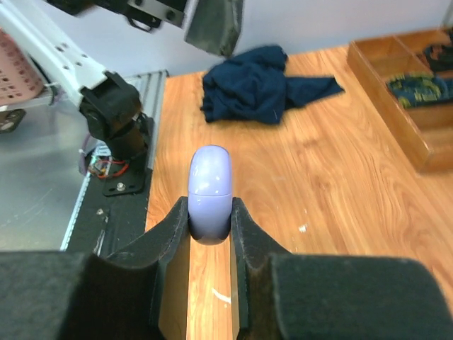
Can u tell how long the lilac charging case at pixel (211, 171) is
around 4.4 centimetres
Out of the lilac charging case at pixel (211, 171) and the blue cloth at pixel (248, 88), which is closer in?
The closer one is the lilac charging case.
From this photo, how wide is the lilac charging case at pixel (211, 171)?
1.9 centimetres wide.
